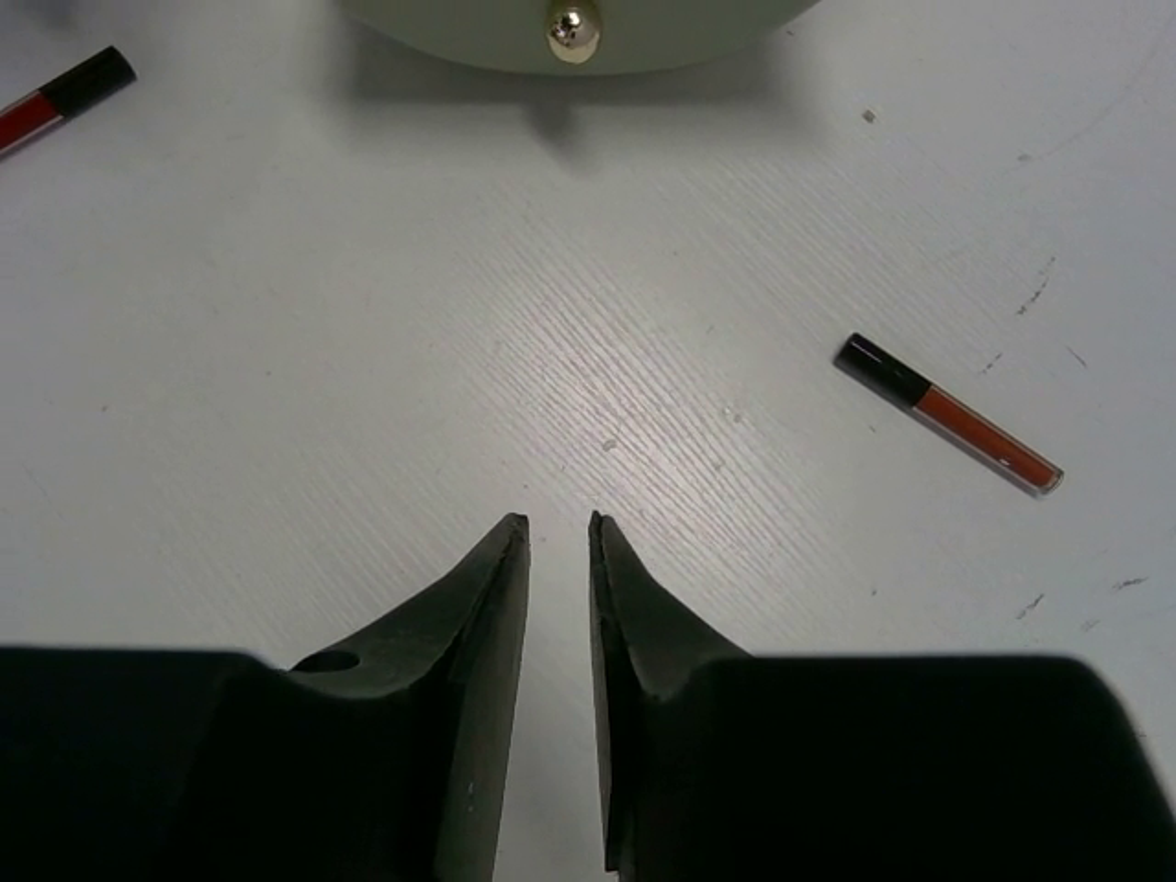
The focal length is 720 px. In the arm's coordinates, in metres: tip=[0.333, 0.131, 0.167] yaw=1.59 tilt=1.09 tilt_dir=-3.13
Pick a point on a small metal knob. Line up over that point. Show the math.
Small metal knob: pixel (581, 37)
Where the gripper would land: (567, 567)
Gap right in the picture ~ 0.005 m
Gap up in the picture ~ 0.195 m
Picture right, in the arm's axes = (cos(yaw), sin(yaw)) = (cos(1.59), sin(1.59)) = (-0.019, 1.000)
Picture up, in the arm's axes = (-sin(yaw), cos(yaw)) = (-1.000, -0.019)
Move = gap right * picture right + gap up * picture up = 0.005 * (-0.019, 1.000) + 0.195 * (-1.000, -0.019) = (-0.195, 0.001) m
New position = tip + move = (0.333, 0.131) + (-0.195, 0.001) = (0.138, 0.132) m
Length of the move = sqrt((-0.195)**2 + 0.001**2) = 0.195 m
Lined up before the move (within 0.02 m)? 0.195 >= 0.02, so no
